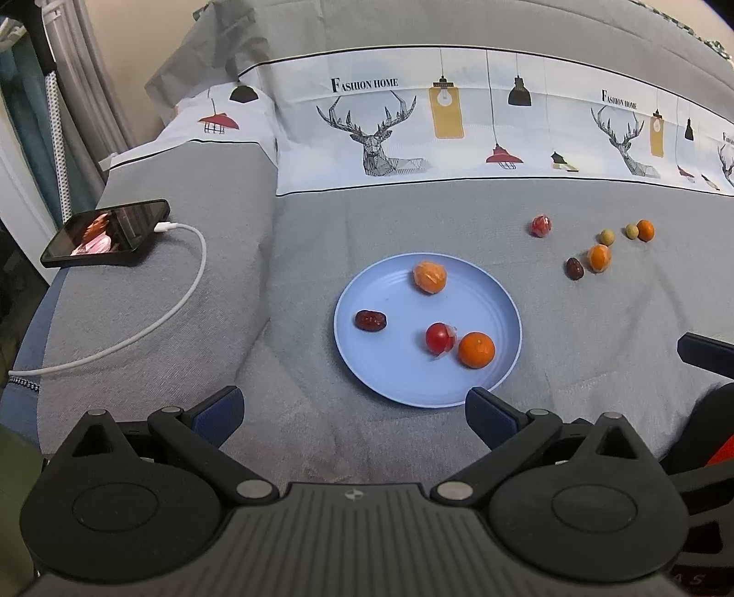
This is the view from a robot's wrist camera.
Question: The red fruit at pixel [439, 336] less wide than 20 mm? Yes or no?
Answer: no

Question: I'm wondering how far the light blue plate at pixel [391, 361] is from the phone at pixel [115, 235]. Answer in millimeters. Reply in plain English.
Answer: About 292 mm, straight-line.

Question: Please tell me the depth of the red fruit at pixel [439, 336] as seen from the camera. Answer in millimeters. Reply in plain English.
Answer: Depth: 322 mm.

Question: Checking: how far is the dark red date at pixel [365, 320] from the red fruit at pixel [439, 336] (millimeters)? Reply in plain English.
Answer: That's roughly 79 mm.

